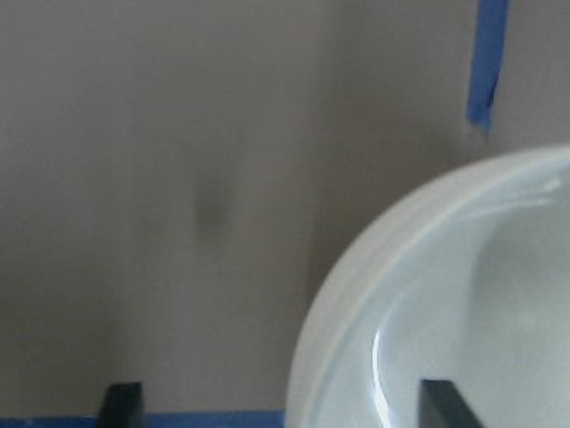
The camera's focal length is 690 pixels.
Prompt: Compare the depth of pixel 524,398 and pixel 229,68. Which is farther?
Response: pixel 524,398

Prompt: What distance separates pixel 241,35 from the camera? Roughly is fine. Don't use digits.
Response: twenty centimetres

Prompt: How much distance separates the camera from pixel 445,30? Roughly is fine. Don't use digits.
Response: twenty-one centimetres

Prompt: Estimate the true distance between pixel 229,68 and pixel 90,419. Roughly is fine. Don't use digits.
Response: twelve centimetres

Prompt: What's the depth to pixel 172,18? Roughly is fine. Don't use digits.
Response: nineteen centimetres

